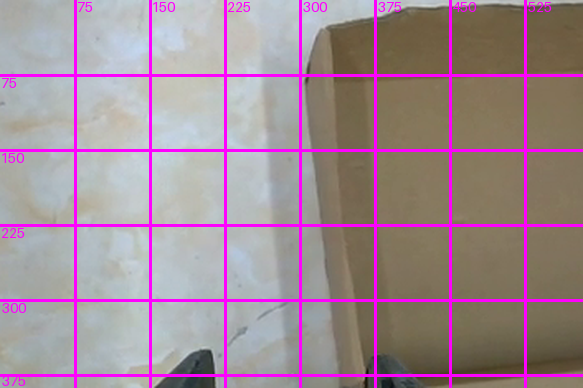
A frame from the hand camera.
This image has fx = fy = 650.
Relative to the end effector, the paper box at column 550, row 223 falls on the right.
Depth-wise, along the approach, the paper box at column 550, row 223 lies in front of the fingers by 19.5 cm.
